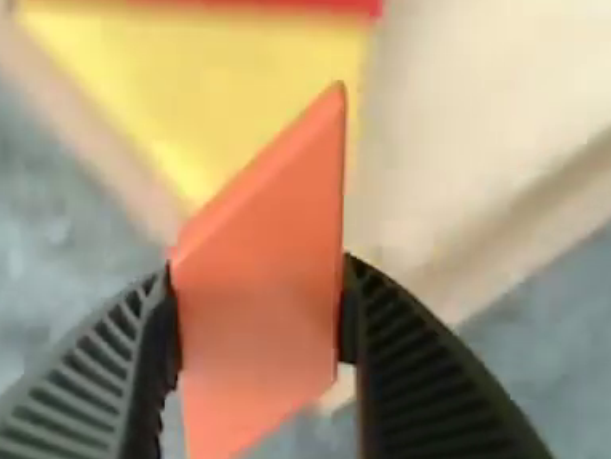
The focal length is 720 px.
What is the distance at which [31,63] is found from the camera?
0.144 metres

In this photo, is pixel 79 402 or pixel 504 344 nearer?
pixel 79 402

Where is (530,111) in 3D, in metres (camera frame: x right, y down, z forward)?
(0.048, -0.025, 0.156)

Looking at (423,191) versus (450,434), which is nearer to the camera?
(450,434)

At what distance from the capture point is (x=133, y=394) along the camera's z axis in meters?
0.094

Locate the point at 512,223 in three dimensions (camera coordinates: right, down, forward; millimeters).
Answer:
(47, -2, 166)

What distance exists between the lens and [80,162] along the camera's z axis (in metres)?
0.158

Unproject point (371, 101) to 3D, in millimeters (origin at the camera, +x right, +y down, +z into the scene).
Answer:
(14, -27, 154)

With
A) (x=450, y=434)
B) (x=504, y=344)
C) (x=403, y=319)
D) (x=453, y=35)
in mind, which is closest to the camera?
(x=450, y=434)

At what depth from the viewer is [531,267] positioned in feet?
0.550

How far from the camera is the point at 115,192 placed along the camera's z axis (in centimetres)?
15.9

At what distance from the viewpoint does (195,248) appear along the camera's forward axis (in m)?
0.116

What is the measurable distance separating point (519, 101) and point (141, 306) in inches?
3.62

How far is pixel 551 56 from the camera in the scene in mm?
152

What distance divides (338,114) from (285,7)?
0.135 ft

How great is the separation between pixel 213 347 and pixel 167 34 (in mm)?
62

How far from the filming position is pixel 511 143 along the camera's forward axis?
159mm

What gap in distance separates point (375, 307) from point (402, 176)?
53 millimetres

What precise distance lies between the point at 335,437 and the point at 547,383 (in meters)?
0.054

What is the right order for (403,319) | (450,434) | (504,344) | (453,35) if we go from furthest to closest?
1. (504,344)
2. (453,35)
3. (403,319)
4. (450,434)

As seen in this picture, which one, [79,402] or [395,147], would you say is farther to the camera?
[395,147]

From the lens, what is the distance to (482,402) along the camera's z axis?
94 mm
